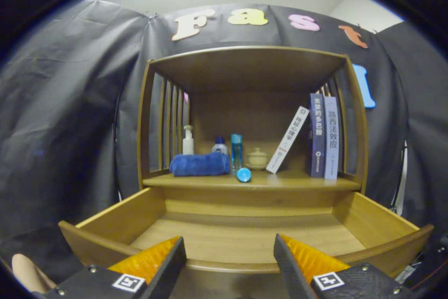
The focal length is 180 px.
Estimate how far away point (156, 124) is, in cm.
71.9
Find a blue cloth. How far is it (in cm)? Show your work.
Location: (198, 164)
Edges: (169, 166), (229, 163)
Size in pixels = sqrt((229 - 169)^2 + (166 - 163)^2) = 60 px
Actual size: about 16.8 cm
Depth = focal length * actual size / size in pixels = 180 * 16.8 / 60 = 50.4 cm
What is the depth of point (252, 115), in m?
0.67
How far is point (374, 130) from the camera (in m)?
0.64
